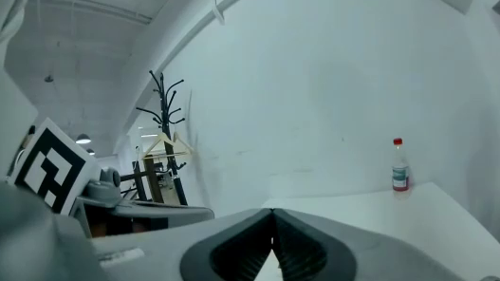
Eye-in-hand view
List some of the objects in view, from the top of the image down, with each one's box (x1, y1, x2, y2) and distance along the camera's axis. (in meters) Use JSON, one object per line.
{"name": "black coat rack", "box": [137, 70, 188, 205], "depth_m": 0.898}
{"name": "wooden clothes hanger", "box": [141, 132, 194, 159], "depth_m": 0.842}
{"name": "plastic bottle", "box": [392, 138, 410, 192], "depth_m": 0.406}

